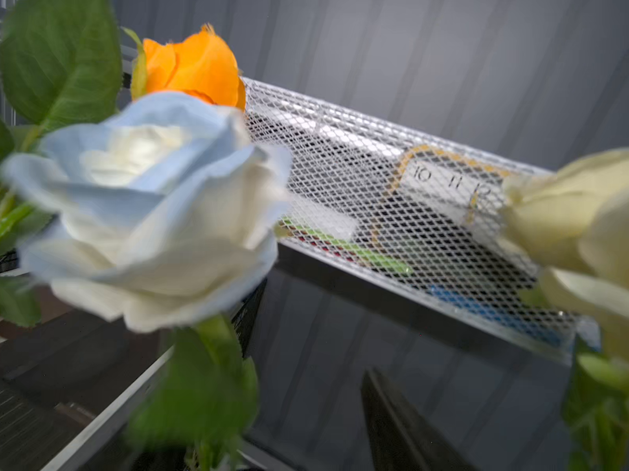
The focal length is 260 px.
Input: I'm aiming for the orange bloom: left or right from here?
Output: Left
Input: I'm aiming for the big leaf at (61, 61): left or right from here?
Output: Left
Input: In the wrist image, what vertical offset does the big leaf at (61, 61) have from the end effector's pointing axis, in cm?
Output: 9.7 cm up
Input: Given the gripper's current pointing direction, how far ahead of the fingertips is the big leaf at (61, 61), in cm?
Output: 5.5 cm
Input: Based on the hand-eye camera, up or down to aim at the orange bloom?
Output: Up
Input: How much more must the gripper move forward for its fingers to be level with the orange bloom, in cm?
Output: 8.9 cm
